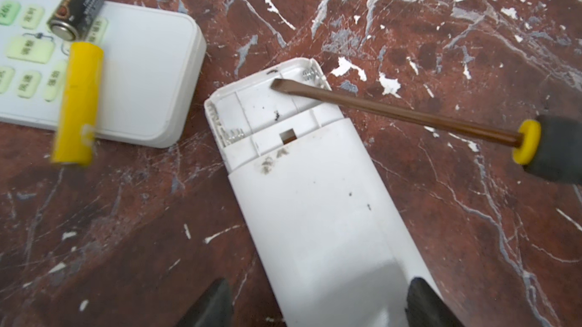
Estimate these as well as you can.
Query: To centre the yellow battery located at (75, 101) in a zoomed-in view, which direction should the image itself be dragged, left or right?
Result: right
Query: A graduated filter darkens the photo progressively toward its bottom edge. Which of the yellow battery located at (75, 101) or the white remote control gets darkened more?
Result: the white remote control
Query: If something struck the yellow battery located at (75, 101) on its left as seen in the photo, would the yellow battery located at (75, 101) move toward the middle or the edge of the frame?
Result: the middle
